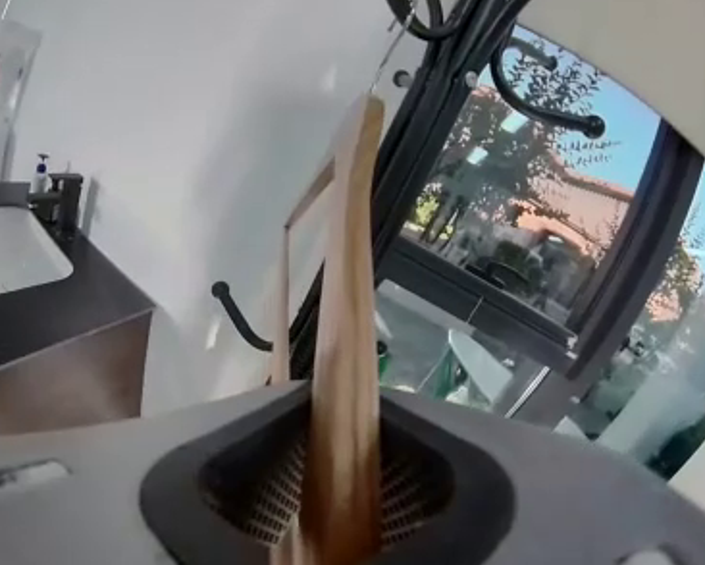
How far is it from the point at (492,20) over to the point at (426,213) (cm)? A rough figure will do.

61 cm

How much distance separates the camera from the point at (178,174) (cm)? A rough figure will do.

53 cm

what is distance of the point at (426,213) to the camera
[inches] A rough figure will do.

30 in

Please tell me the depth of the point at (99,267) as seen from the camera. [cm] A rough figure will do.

60 cm

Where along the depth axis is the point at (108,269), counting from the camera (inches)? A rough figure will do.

24 in

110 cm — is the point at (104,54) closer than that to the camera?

Yes

